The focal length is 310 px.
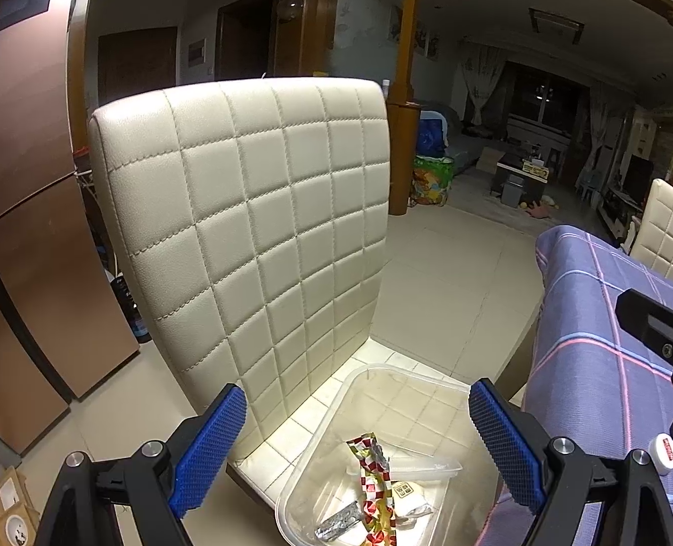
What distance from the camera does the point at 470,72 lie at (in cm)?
451.5

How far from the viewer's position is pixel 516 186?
2785 mm

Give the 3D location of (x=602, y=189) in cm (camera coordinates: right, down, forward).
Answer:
(411.9, -144.4, 339.1)

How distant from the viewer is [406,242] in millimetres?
2031

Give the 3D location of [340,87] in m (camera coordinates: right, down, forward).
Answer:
(0.001, -0.243, 0.351)

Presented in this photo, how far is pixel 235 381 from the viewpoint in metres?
0.337

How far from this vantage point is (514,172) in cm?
278.9

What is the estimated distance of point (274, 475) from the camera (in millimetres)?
407

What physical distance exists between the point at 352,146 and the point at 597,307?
38.8 centimetres

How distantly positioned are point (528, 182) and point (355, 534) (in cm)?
342.7

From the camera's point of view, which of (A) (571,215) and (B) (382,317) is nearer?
(B) (382,317)

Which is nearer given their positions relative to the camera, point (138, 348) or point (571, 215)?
point (138, 348)

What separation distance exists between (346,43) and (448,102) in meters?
3.610

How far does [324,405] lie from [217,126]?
0.479 m

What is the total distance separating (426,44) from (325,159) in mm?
4619

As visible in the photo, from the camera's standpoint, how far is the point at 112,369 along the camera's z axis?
3.351 feet

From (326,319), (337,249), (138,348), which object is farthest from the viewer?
(138,348)

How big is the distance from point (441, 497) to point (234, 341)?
1.262 ft

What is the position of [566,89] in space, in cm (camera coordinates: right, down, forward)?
(400.0, -347.3, 366.3)

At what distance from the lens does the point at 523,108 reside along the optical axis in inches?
172.96

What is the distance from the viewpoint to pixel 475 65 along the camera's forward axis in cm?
438.4

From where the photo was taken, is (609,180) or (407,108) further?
(609,180)

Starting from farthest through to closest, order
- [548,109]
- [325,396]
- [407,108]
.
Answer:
1. [548,109]
2. [407,108]
3. [325,396]
